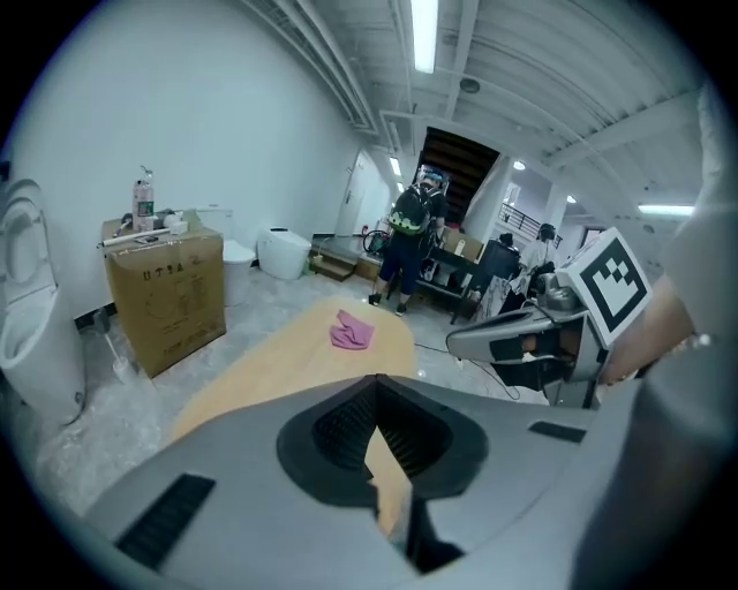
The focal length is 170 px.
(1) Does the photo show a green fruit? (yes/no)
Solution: no
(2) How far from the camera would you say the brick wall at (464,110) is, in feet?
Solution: No brick wall in view, so I can't say.
